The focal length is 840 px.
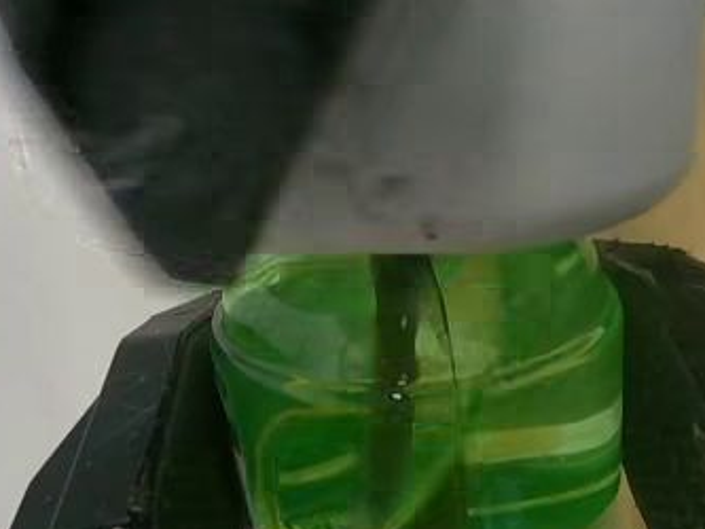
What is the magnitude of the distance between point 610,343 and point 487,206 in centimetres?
2.6

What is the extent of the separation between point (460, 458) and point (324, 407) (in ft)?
0.04

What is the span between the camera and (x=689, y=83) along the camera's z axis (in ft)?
0.22

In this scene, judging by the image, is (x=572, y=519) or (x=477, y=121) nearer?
(x=477, y=121)

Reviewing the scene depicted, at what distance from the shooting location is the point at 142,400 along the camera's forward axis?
0.07m

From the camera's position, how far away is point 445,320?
7.6 centimetres

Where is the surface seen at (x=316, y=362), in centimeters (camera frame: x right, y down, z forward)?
(-0.3, 0.9, 7.8)

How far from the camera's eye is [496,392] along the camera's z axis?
7.8 cm

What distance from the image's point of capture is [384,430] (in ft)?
0.26

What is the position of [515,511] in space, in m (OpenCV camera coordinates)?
(0.016, 0.024, 0.082)

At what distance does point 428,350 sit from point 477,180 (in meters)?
0.02

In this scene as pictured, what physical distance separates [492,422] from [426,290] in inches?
0.56

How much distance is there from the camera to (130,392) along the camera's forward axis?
7.5 centimetres

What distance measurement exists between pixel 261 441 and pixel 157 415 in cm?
1.3

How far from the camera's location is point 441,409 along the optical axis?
0.255 ft

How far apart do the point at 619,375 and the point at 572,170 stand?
0.091 feet

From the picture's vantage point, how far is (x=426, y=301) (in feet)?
0.25

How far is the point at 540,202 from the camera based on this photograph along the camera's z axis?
0.205 feet

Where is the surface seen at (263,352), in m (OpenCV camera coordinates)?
(-0.008, 0.008, 0.079)
